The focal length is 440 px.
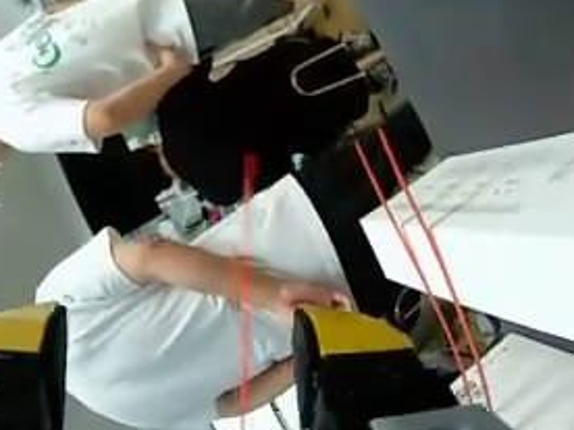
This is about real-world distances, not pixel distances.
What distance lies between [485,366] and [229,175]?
1.030 metres

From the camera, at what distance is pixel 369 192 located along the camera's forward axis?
88.6cm

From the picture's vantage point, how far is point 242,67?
131.2 centimetres

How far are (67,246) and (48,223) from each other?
0.465m

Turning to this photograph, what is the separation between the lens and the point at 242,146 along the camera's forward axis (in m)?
1.291

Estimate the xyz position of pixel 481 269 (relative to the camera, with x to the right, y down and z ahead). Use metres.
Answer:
(0.112, 0.035, 0.233)

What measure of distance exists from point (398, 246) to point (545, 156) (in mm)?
128

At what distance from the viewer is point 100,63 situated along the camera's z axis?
97.5cm

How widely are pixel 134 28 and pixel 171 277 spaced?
0.664 metres

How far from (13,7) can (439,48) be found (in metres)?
4.921

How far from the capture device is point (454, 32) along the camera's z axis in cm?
29.4

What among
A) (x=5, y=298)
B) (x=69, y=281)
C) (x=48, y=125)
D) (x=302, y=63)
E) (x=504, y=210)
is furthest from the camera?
(x=5, y=298)

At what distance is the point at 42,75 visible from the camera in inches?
36.46

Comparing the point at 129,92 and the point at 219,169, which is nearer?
the point at 129,92

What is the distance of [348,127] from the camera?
4.749 ft

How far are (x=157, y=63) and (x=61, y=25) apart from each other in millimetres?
287

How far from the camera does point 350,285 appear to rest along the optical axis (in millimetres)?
877

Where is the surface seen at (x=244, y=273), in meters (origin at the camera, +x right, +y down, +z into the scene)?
(-0.074, 0.105, 0.787)

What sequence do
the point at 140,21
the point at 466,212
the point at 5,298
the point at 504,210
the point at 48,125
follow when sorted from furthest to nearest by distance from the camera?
the point at 5,298
the point at 140,21
the point at 48,125
the point at 466,212
the point at 504,210

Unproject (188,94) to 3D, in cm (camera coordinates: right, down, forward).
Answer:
(-29.7, -36.5, 126.9)

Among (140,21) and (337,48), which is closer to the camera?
(140,21)

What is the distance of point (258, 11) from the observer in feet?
3.796

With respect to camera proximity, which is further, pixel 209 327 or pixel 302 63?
pixel 302 63
